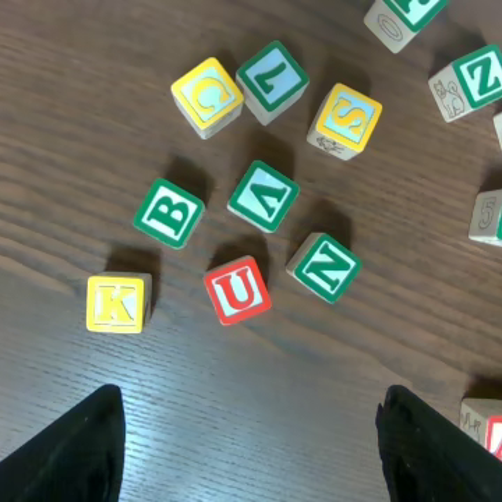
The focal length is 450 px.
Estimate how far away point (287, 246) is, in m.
0.281
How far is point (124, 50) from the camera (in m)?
0.271
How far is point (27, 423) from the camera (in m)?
0.274
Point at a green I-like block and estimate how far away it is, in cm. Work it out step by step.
Location: (272, 78)
Edges: (251, 57), (290, 106)
Span in the image = sqrt((290 - 251)^2 + (106 - 57)^2) = 63 px
True span ≈ 3.4 cm
Depth = focal length * true span / span in the image = 450 * 3.4 / 63 = 24.3 cm
